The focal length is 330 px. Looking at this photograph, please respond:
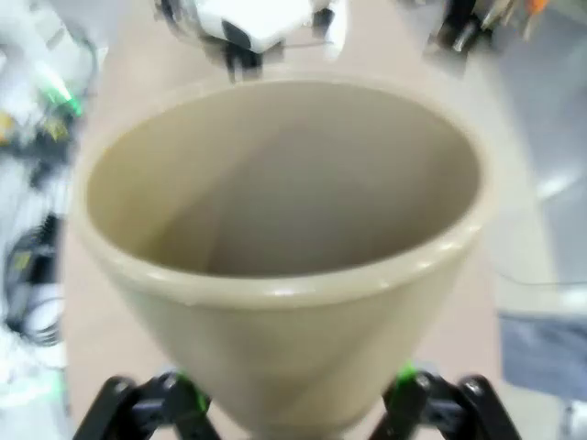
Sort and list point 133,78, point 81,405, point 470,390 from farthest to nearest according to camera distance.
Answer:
point 133,78 → point 81,405 → point 470,390

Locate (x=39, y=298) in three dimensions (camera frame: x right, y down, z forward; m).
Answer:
(-0.501, 0.129, 0.511)

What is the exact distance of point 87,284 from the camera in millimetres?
384

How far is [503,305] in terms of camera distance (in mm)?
1235

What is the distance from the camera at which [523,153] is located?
4.690ft

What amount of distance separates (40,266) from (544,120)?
2.323 metres

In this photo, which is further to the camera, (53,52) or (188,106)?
(53,52)

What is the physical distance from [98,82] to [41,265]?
0.358 metres

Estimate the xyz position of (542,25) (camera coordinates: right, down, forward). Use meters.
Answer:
(2.034, -1.703, 1.779)

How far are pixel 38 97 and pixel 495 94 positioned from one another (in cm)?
202.7

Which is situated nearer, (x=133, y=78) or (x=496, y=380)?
(x=496, y=380)

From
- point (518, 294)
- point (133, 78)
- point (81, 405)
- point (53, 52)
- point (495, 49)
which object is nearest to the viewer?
point (81, 405)

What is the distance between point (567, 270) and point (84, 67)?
2.081m

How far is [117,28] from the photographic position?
1.663ft

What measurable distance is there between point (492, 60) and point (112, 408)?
227.9 centimetres

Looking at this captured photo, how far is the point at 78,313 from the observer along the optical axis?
374 mm

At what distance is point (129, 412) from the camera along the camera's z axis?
8.2 centimetres

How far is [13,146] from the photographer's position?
551 millimetres

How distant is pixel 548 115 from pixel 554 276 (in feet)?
3.288

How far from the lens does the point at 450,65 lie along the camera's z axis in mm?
1562

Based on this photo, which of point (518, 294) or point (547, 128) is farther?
point (547, 128)

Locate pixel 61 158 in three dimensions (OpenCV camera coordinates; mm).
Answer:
(-481, -154, 560)

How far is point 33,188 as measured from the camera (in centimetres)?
56.3
